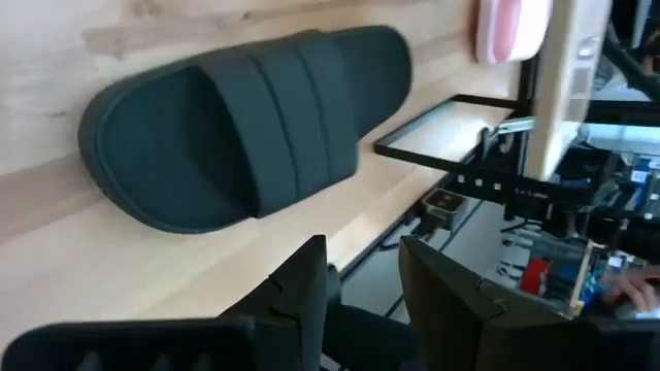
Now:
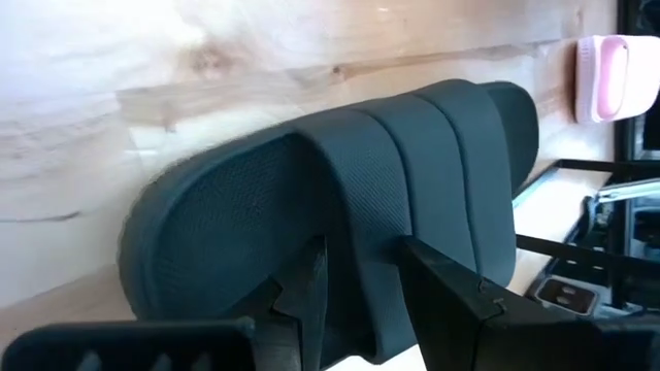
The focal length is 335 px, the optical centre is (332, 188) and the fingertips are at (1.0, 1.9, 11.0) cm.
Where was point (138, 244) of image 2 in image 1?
[92, 136]
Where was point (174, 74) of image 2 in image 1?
[122, 19]
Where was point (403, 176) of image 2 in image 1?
[273, 104]
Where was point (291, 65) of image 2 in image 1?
[210, 11]
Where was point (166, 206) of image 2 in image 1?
[106, 113]
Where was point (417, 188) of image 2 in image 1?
[284, 111]
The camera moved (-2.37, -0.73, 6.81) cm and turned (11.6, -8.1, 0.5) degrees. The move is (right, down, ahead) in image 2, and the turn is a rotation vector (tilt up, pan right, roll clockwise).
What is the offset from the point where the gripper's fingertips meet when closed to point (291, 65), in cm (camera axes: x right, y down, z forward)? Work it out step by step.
In image 1: (210, 11)
Lens distortion: small
Corrected for the turn = (210, 11) rotated by (-11.6, 8.1, -0.5) degrees = (268, 96)
Shift in y = 96 - 65 = 31 px
Pixels from centre = 96 - 188 = -92 px
Depth = (focal length × move down - pixels from centre × move ahead) / shift = (335 × (-0.73) - (-92) × 6.81) / 31 = (-244.55 - (-626.52)) / 31 = 381.97 / 31 = 12.3 cm
Right of the camera = (x - centre x) × depth / focal length = (291 - 332) × 12.3 / 335 = -1.5 cm
Down from the camera = (y - centre y) × depth / focal length = (65 - 188) × 12.3 / 335 = -4.5 cm
Offset = (right, down, depth) - fingertips = (-1.5, -4.5, 12.3) - (1.0, 1.9, 11.0) = (-2.5, -6.4, 1.3) cm
Between the fingers? no
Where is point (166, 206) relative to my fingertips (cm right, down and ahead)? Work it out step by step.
In image 1: (106, 113)
Lens distortion: too large to triangulate
Estimated depth ≈ 9.4 cm
Right of the camera = (x - centre x) × depth / focal length = (166 - 332) × 9.4 / 335 = -4.7 cm
Down from the camera = (y - centre y) × depth / focal length = (206 - 188) × 9.4 / 335 = 0.5 cm
Offset = (right, down, depth) - fingertips = (-4.7, 0.5, 9.4) - (1.0, 1.9, 11.0) = (-5.7, -1.4, -1.6) cm
Between the fingers? no
